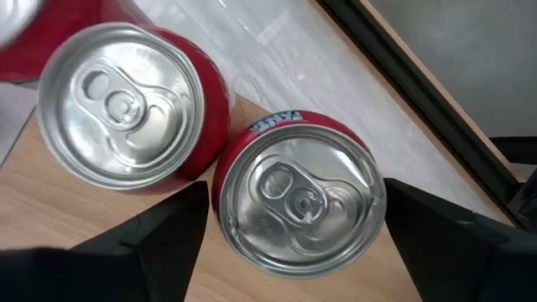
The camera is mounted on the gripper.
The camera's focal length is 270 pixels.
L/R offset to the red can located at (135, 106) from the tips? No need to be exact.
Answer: left 54 mm
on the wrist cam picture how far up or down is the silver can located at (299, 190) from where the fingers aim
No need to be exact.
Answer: up 12 mm
